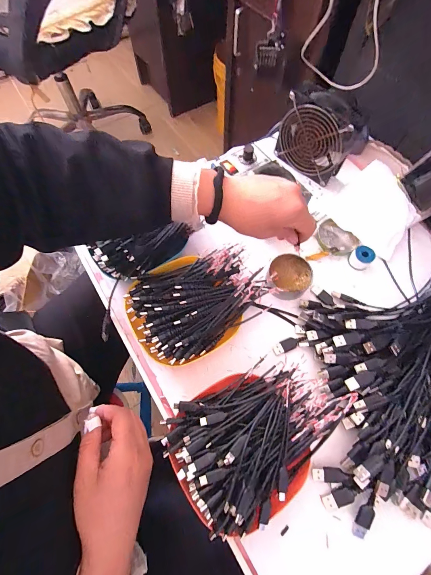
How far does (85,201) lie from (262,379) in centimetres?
28.3

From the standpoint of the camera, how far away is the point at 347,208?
1.534 ft

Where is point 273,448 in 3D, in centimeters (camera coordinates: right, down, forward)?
(5.9, 16.6, 28.4)

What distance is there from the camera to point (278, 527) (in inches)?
11.70

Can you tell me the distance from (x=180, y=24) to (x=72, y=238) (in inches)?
37.30

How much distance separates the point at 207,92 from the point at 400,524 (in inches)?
55.94

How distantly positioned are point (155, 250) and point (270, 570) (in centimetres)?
38.8

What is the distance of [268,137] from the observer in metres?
0.53

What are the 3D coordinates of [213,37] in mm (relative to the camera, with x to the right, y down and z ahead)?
(-6, -835, 918)

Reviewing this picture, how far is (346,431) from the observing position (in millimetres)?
324

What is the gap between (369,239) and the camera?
0.44 meters

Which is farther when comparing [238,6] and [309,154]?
[238,6]

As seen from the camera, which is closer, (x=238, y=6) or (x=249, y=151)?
(x=249, y=151)

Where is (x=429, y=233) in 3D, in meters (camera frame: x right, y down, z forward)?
(0.345, -0.087, 0.442)

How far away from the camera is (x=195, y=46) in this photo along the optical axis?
3.127 ft

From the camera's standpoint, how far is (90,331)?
69.4cm

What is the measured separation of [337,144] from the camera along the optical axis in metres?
0.43

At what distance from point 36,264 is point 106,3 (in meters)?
0.79

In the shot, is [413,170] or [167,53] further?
[167,53]

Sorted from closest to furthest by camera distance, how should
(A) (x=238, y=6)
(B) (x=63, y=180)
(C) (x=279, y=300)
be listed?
(B) (x=63, y=180) < (C) (x=279, y=300) < (A) (x=238, y=6)

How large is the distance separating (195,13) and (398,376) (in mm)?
1103

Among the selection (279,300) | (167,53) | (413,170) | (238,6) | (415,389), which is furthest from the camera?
(167,53)

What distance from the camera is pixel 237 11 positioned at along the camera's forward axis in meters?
0.68
